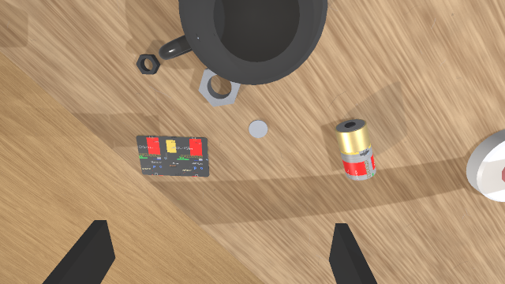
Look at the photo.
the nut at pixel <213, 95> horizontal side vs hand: Left
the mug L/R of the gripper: Right
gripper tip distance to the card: 23 cm
